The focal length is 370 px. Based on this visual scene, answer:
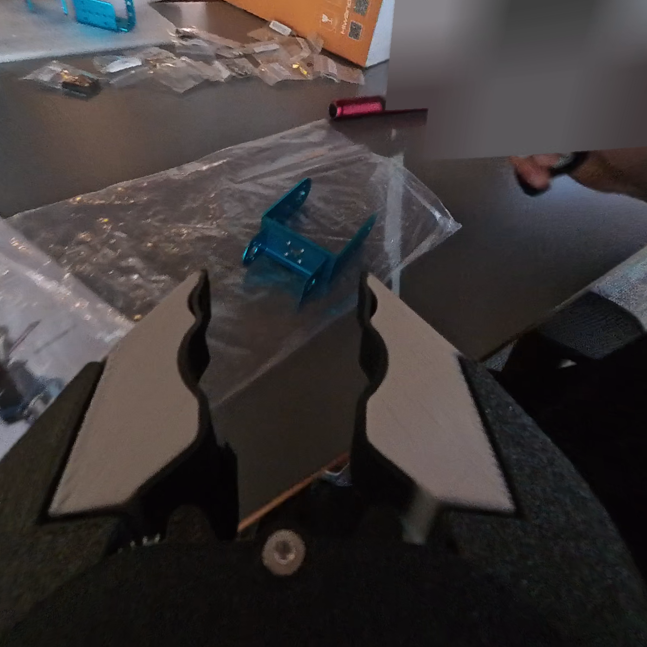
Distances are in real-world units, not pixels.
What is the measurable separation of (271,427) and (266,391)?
0.74 inches

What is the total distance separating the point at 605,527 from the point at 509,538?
16 millimetres

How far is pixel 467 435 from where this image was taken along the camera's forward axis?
7.7cm

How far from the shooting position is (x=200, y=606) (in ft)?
0.152

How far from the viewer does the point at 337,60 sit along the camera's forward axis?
0.457m

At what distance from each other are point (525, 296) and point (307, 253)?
160 mm

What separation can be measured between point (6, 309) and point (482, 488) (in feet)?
0.740

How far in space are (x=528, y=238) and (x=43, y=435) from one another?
0.345 metres

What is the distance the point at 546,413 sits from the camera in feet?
0.862

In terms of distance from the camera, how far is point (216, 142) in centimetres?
30.4

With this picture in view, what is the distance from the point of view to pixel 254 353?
201 mm

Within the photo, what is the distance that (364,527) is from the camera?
6.0 cm

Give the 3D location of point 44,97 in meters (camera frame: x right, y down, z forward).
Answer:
(-0.237, -0.191, 0.287)

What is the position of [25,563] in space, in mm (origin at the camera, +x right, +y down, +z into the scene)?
(-43, 34, 51)

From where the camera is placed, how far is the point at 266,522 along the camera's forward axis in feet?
0.525

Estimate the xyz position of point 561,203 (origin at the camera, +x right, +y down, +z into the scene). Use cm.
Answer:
(21.5, -11.2, 36.4)

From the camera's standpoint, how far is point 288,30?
458 millimetres
